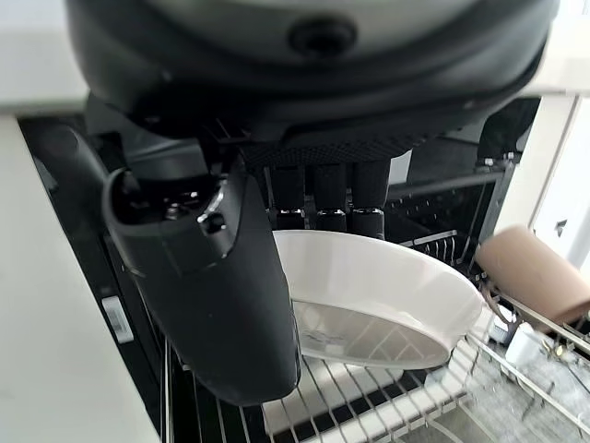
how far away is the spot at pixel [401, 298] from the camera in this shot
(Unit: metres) It's 0.110 metres away.
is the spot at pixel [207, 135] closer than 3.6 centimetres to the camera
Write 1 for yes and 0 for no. 0
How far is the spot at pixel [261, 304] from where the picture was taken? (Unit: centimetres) Roughly 7.0 centimetres from the viewpoint.
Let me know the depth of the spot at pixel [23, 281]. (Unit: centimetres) Somewhere near 22.9 centimetres.
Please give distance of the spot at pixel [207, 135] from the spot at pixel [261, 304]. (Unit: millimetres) Roughly 41 millimetres.
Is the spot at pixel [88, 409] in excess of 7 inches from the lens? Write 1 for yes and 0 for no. 1
